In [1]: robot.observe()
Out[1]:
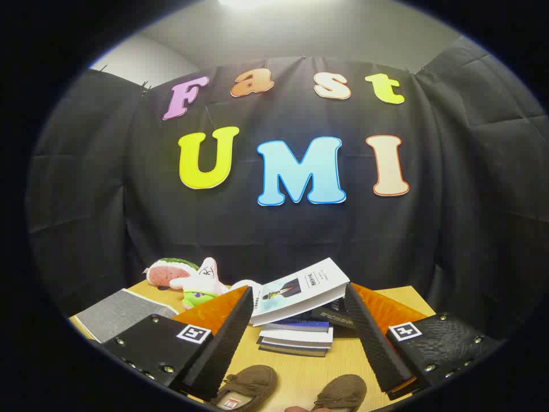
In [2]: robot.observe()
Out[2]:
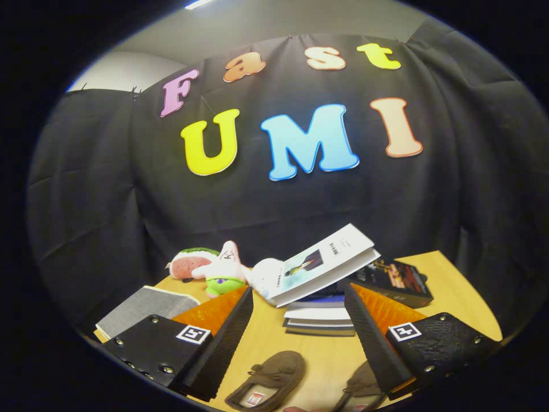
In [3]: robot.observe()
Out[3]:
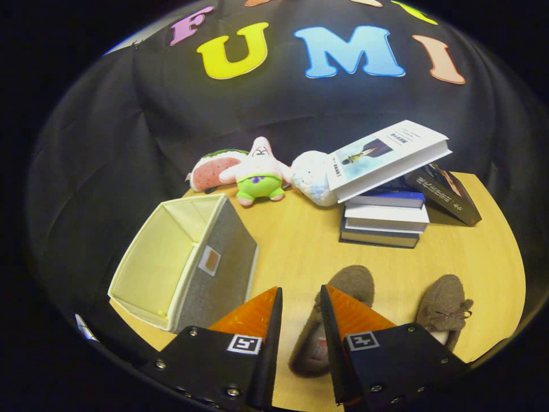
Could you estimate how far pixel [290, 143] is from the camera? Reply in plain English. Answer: Roughly 692 millimetres from the viewpoint.
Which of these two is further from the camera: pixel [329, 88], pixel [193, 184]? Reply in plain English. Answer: Pixel [193, 184] is further.
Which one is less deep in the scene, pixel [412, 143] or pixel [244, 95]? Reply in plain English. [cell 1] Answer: Pixel [412, 143] sits closer.
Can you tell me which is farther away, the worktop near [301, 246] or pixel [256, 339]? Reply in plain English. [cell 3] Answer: The worktop near [301, 246] is the farther one.
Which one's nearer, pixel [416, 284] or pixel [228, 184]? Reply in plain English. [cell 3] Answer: Pixel [416, 284] is the nearer one.
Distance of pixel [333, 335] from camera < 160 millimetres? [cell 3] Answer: Yes.
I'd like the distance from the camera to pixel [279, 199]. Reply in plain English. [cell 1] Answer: It's roughly 746 millimetres from the lens.
